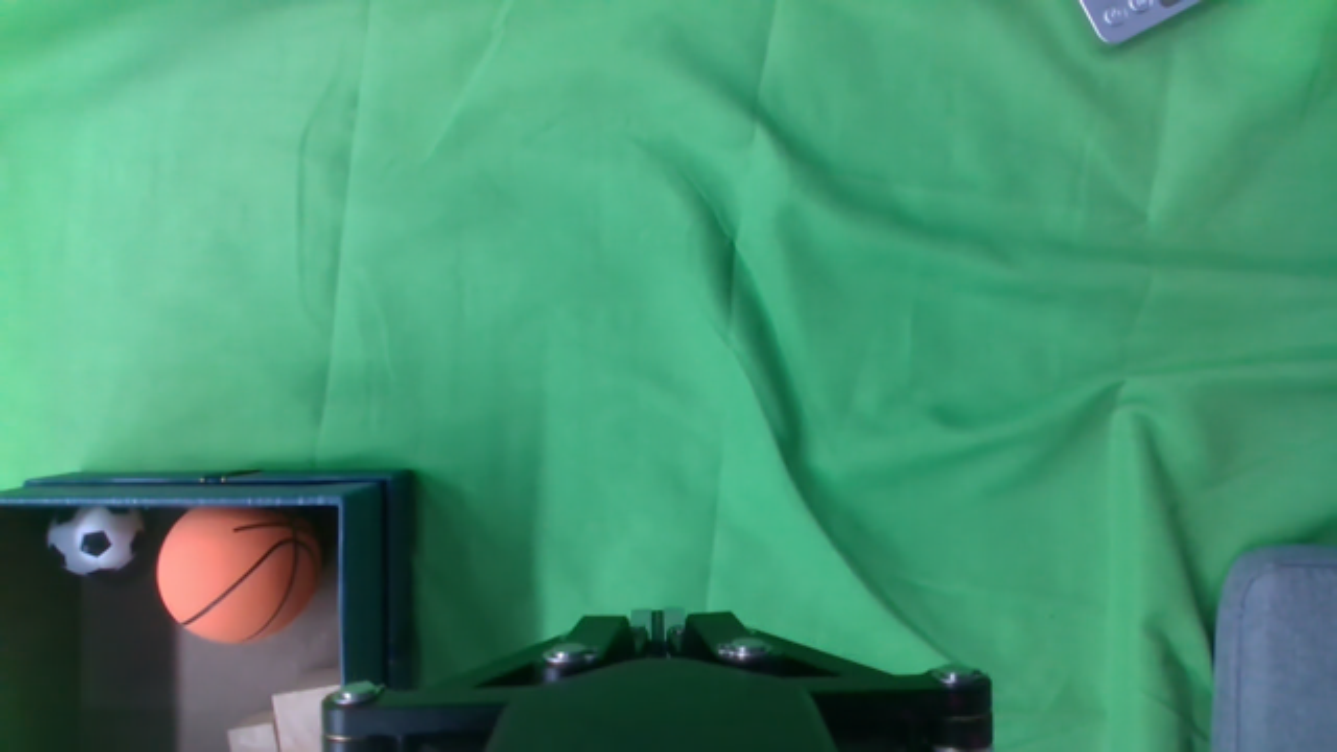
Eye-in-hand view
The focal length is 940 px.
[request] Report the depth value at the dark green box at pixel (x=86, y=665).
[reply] Roughly 16.4 in
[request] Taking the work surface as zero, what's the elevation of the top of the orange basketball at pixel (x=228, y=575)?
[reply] Roughly 3.0 in
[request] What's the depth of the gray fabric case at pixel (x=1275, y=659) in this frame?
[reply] Roughly 16.0 in
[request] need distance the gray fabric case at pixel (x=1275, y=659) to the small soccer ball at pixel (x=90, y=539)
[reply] Roughly 19.5 in
